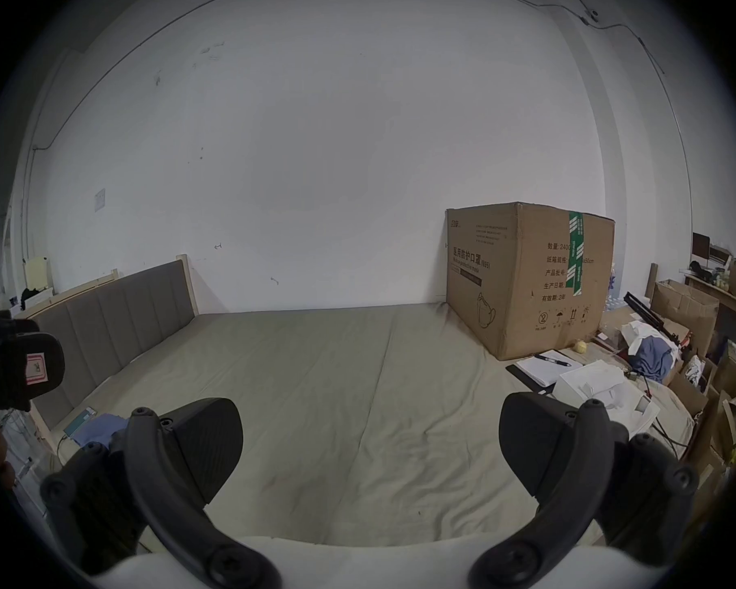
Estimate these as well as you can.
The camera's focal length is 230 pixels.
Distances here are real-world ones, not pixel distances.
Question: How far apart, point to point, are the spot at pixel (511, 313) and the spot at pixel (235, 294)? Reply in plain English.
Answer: roughly 133.4 cm

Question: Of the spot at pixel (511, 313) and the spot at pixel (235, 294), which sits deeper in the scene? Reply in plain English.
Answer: The spot at pixel (235, 294) is further.

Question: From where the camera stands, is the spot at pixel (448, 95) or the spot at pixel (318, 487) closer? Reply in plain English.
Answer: The spot at pixel (318, 487).

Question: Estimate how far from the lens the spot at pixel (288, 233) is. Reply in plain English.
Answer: Its depth is about 110.4 cm.

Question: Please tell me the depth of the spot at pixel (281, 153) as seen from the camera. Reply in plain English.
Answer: 97.6 cm, roughly.

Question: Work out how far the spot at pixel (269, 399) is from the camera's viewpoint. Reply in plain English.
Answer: About 54.3 cm.

